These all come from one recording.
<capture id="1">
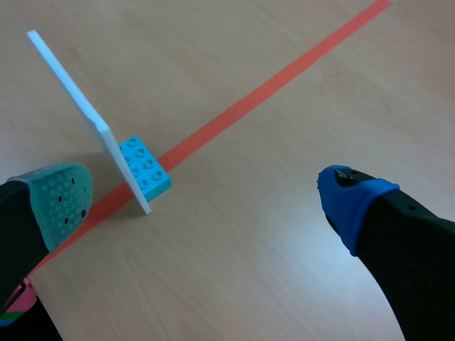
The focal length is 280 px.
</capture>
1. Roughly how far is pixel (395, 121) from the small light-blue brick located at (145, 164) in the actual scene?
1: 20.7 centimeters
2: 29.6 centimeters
2: 29.6 centimeters
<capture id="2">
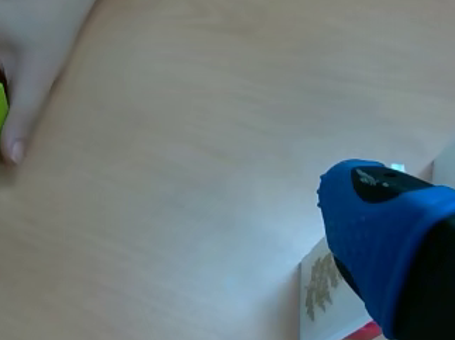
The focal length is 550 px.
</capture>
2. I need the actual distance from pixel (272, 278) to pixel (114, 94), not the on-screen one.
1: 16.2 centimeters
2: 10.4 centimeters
1: 16.2 centimeters
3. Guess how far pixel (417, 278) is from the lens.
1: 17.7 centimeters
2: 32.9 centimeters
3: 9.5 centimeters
3: 9.5 centimeters
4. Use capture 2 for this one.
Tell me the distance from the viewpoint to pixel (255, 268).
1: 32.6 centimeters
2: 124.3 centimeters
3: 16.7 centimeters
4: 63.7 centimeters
1: 32.6 centimeters
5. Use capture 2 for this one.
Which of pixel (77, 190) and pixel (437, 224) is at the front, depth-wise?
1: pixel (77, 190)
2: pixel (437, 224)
2: pixel (437, 224)
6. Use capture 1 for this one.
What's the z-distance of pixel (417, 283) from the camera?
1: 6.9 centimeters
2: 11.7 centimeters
1: 6.9 centimeters
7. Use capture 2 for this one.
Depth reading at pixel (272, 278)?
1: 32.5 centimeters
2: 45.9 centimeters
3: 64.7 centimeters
1: 32.5 centimeters
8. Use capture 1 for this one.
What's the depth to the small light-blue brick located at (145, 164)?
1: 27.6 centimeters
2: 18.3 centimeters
1: 27.6 centimeters
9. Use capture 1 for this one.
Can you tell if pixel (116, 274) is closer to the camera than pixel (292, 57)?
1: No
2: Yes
2: Yes
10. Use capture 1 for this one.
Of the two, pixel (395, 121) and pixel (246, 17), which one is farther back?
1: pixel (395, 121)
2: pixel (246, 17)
2: pixel (246, 17)
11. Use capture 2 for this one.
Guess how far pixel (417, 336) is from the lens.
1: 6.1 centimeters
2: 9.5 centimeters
2: 9.5 centimeters
